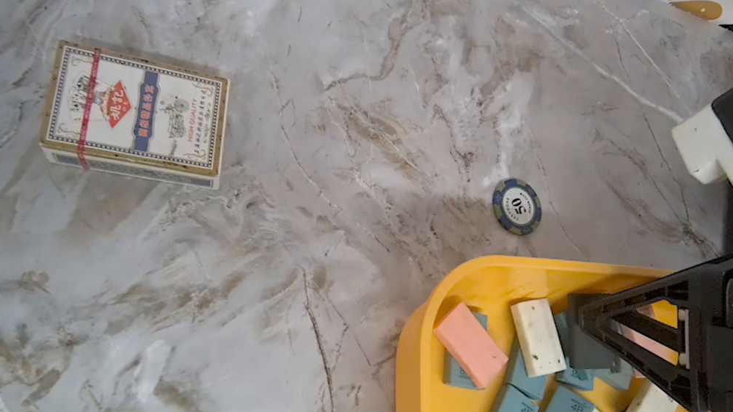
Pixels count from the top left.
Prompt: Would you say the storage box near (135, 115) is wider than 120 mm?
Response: No.

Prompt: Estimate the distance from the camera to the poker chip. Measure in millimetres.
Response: 356

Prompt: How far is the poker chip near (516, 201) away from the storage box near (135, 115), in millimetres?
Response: 252

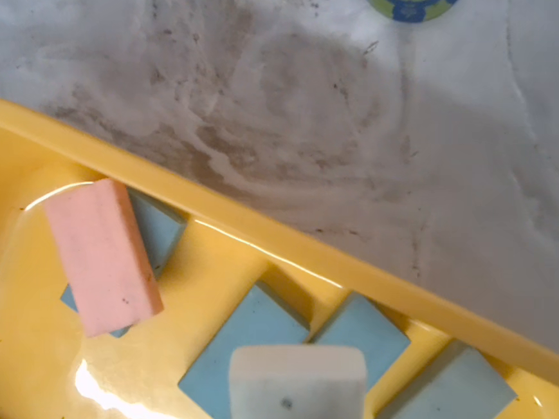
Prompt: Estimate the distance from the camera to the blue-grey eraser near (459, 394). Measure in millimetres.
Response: 145

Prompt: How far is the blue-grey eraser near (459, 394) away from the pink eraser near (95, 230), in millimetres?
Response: 129

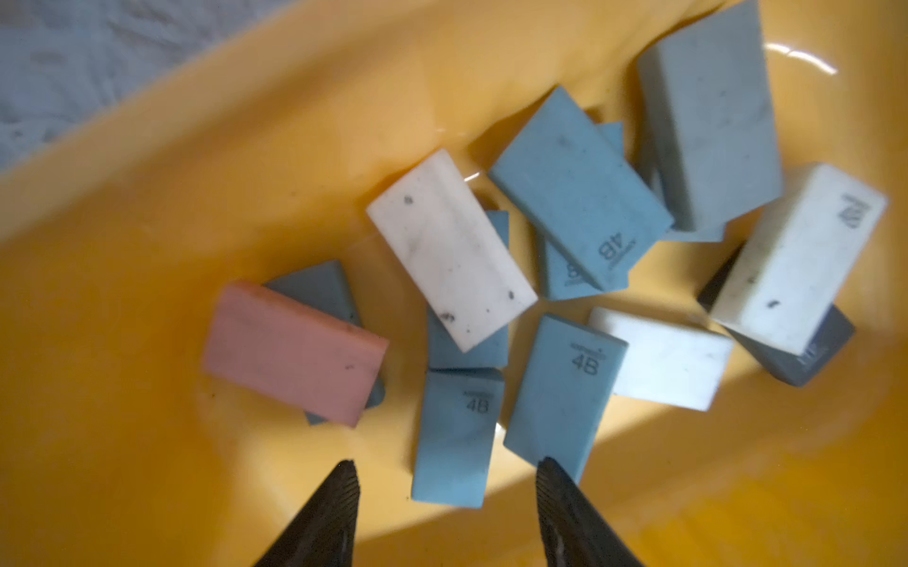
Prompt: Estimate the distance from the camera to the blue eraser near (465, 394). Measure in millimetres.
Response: 98

